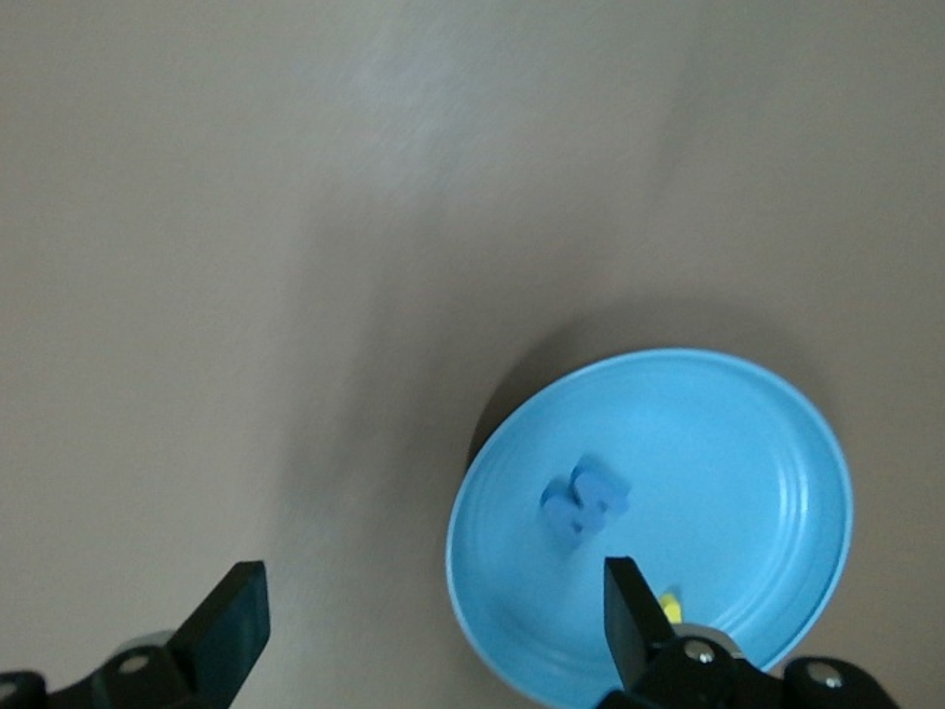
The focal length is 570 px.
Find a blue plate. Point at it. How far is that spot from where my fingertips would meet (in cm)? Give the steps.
Where the fingertips would meet: pixel (437, 565), depth ≈ 16.4 cm
Blue plate: pixel (727, 464), depth ≈ 28.7 cm
Ahead = object depth - fingertip depth = 28.7 - 16.4 = 12.3 cm
Right of the fingertips ≈ 13.8 cm
Down from the fingertips ≈ -0.5 cm
Distance = √(ahead² + right² + down²) = √(12.3² + 13.8² + (-0.5)²) = 18.5 cm
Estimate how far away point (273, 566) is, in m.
0.29
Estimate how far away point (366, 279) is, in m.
0.26
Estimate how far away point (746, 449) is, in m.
0.28
